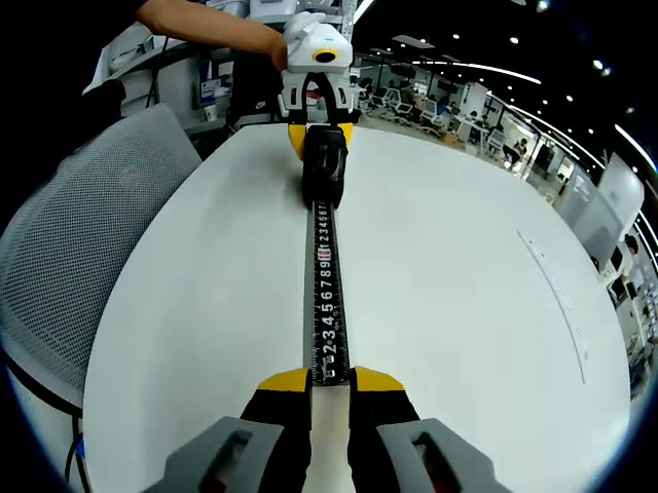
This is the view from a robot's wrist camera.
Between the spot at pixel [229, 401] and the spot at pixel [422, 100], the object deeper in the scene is the spot at pixel [422, 100].
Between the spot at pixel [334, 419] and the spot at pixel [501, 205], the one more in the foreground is the spot at pixel [334, 419].
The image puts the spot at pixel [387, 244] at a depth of 21 cm.
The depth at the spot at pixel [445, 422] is 11 cm.
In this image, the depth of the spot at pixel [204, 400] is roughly 10 cm.
